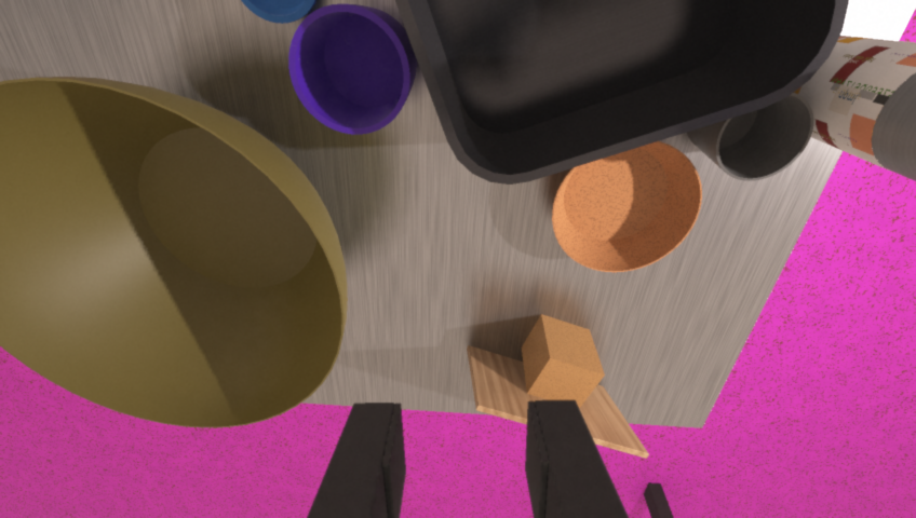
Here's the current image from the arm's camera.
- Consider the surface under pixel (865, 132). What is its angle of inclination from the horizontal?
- 90°
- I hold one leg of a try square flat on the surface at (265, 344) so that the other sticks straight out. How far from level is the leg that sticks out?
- 28°
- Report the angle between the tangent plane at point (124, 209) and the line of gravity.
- 36°
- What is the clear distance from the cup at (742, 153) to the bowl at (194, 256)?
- 9 inches
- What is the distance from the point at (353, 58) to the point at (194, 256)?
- 9 inches
